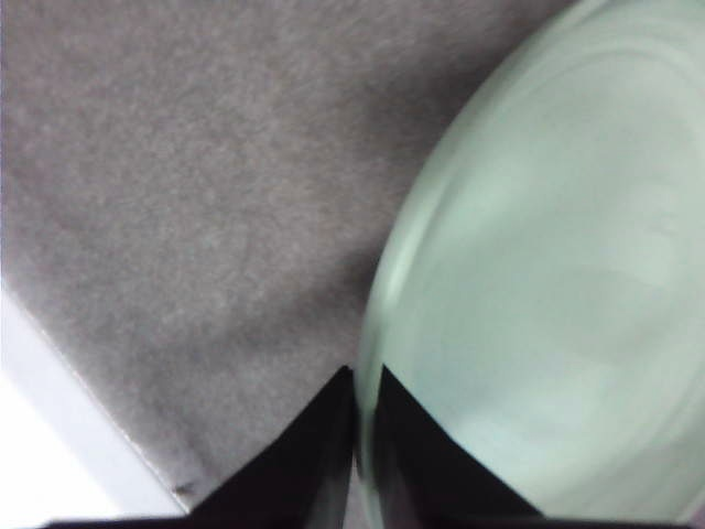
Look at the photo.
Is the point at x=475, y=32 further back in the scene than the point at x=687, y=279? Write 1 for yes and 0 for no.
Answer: 0
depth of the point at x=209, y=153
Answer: ~14.5 centimeters
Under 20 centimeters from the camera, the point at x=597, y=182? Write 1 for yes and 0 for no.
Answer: 1
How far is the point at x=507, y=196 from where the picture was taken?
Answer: ~13.6 centimeters
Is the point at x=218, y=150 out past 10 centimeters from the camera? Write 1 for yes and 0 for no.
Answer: 1
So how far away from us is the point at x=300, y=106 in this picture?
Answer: ~14.5 centimeters
